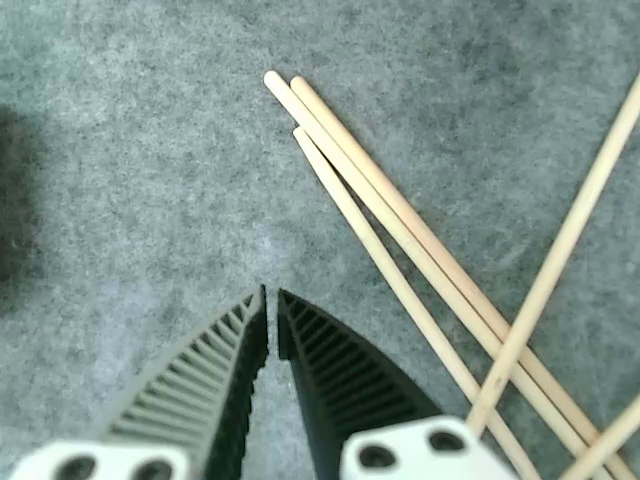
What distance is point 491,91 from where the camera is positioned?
15.0 centimetres

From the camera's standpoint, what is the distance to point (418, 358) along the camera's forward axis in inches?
6.05

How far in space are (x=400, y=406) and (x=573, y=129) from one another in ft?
0.371

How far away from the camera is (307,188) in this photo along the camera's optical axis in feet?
0.513

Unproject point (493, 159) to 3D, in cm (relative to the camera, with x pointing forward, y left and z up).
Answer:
(15.0, -5.8, 2.8)

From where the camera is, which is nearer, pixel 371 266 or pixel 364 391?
pixel 364 391

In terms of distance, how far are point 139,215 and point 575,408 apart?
0.528ft

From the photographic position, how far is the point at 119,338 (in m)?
0.160

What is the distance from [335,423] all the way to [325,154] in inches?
3.77

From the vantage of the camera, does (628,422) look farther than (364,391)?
Yes

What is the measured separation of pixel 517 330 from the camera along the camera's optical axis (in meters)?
0.149

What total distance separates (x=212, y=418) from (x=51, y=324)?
0.363 ft

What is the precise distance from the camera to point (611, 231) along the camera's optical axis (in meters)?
0.145

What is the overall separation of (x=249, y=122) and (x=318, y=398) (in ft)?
0.338

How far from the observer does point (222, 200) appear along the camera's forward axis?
158 mm

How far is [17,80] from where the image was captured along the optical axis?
6.41 inches

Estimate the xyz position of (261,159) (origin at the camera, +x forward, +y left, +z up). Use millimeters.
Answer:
(157, 20, 29)

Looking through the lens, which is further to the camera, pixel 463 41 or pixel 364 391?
pixel 463 41

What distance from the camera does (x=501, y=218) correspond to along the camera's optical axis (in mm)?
151

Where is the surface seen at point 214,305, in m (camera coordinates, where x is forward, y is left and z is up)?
(0.158, 0.037, -0.022)

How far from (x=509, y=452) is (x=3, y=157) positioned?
0.203 meters
